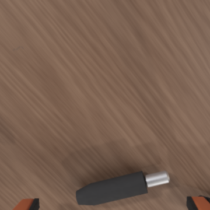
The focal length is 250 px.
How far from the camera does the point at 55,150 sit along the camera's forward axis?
117 mm

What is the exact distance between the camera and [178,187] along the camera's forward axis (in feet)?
0.398

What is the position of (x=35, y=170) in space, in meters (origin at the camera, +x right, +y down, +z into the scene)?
(-0.033, 0.031, 0.121)

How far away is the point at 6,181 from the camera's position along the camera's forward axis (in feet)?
0.406

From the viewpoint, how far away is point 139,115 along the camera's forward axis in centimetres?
11.0

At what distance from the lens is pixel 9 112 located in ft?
0.368

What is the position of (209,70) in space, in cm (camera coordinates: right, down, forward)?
(4.3, -1.4, 10.3)

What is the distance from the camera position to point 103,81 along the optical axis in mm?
106

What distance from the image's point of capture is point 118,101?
0.357 ft

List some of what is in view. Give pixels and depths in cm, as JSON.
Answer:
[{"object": "plug", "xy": [119, 187], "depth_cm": 11.2}]

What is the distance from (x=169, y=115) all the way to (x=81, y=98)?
0.039 metres

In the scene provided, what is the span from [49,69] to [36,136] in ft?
0.104

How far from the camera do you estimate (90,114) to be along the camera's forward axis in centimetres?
11.1

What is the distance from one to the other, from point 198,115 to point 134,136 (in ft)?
0.096

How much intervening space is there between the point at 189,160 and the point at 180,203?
0.024 m
